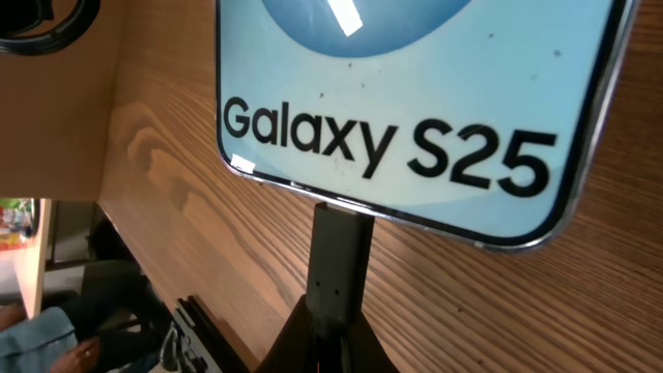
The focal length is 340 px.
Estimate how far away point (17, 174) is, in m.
0.570
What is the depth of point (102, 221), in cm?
206.9
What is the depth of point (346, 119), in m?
0.059
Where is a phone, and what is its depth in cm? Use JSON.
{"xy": [412, 109], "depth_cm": 5.3}
